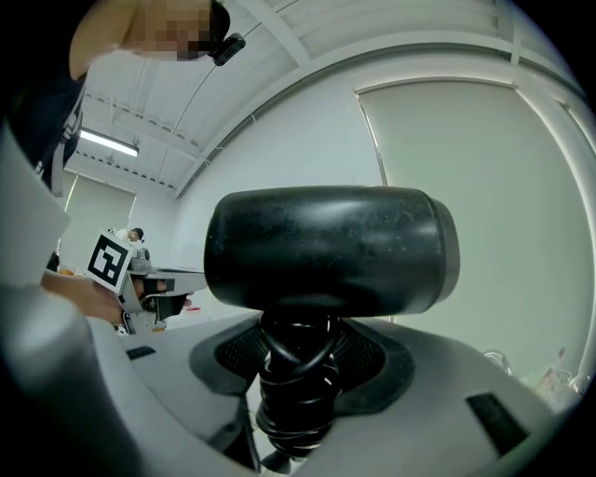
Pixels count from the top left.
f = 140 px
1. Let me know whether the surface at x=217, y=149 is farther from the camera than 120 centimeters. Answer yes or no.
yes
